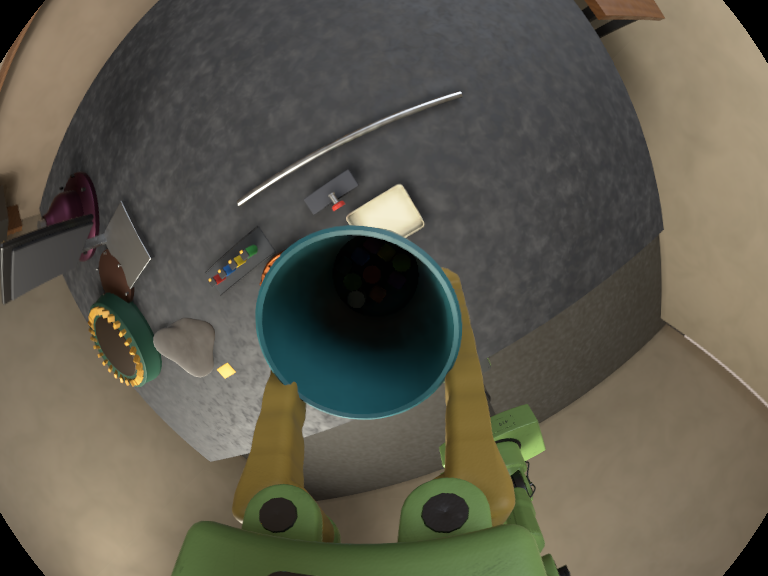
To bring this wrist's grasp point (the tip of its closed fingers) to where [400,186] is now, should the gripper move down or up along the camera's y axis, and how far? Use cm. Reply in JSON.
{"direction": "up", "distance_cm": 26.9}

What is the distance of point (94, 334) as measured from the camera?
0.71 meters

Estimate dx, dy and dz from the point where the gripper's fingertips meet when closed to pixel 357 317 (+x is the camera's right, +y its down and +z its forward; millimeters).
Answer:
(-12, 15, 6)

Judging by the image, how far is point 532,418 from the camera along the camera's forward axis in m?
0.77

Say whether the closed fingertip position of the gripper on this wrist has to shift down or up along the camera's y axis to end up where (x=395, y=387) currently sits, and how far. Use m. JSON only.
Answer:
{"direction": "down", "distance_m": 0.034}

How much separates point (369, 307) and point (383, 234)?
0.381 feet

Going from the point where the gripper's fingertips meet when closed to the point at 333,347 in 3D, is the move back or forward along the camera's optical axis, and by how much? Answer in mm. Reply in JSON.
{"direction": "back", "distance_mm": 43}

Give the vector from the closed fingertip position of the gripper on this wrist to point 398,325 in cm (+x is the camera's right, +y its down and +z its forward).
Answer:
(1.4, 1.7, -1.2)

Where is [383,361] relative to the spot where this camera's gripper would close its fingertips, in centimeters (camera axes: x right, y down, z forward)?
(0.5, 3.0, -4.8)

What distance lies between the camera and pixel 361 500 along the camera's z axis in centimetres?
249.2

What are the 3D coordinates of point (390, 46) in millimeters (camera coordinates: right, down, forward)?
(18, -656, 519)

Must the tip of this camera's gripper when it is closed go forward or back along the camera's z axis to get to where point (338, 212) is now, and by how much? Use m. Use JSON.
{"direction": "forward", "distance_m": 0.517}

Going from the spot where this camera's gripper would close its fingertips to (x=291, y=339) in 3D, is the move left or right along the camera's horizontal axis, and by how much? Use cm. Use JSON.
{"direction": "left", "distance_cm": 3.2}

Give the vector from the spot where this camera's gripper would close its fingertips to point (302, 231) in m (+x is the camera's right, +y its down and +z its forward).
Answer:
(-0.219, -0.161, 0.532)

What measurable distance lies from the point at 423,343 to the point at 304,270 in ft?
0.20

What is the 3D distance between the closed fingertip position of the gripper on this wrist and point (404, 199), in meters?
0.56

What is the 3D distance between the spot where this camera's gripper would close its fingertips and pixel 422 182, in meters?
0.58

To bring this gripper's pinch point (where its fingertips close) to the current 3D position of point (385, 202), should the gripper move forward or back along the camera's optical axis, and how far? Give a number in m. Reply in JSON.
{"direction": "forward", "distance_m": 0.506}

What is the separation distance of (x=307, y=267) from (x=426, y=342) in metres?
0.06

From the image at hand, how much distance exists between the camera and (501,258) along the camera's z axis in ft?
2.44
